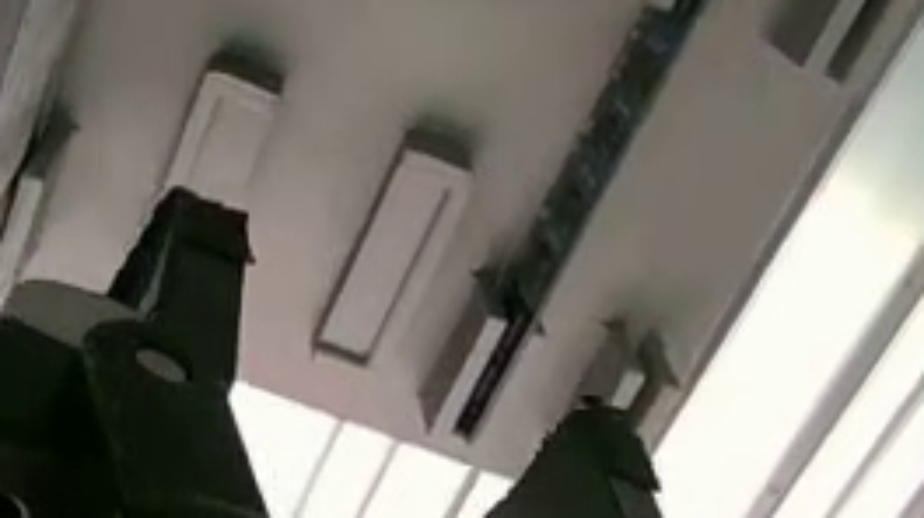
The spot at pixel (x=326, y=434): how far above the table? 0.0cm
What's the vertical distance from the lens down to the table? 32.5cm
